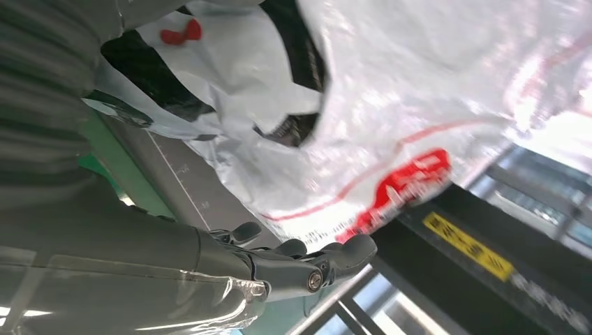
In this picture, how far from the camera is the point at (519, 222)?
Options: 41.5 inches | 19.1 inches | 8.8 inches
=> 8.8 inches
